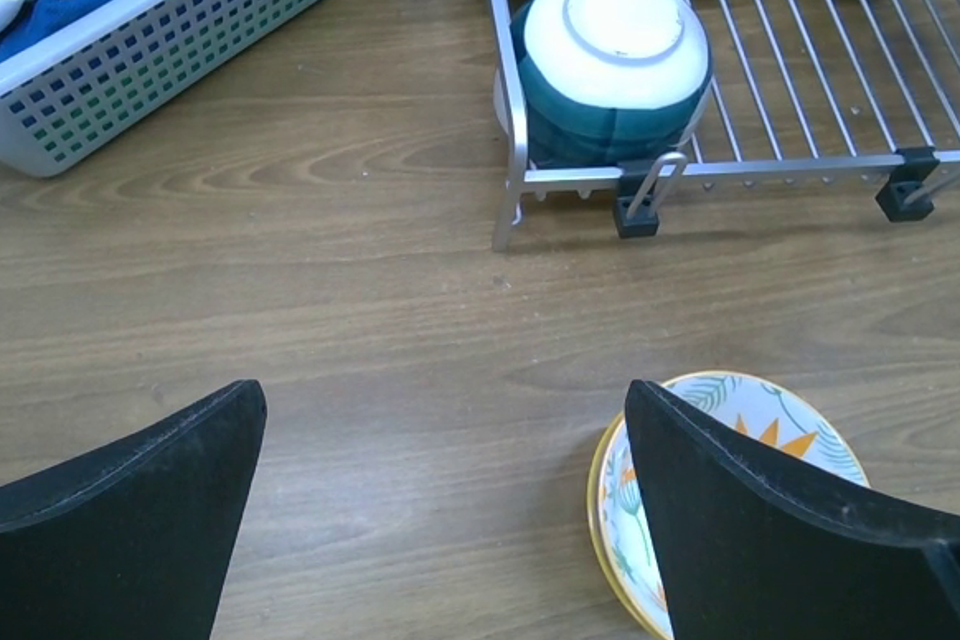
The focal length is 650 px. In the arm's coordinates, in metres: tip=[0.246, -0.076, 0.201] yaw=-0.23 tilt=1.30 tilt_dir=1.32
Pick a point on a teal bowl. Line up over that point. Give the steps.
Teal bowl: pixel (611, 48)
Spot straight below the gripper: (437, 509)
Offset right in the image ~ 0.078 m
Offset up in the image ~ 0.191 m
Image right, in the arm's axes = (cos(yaw), sin(yaw)) = (cos(-0.23), sin(-0.23)) = (0.974, -0.228)
Image up, in the arm's axes = (-sin(yaw), cos(yaw)) = (0.228, 0.974)
Move = offset right * image right + offset up * image up = 0.078 * (0.974, -0.228) + 0.191 * (0.228, 0.974) = (0.120, 0.168) m
New position = tip + move = (0.246, -0.076) + (0.120, 0.168) = (0.366, 0.092) m
Length of the move = sqrt(0.120**2 + 0.168**2) = 0.206 m
Lined up before moving (within 0.02 m)? 0.206 >= 0.02, so no
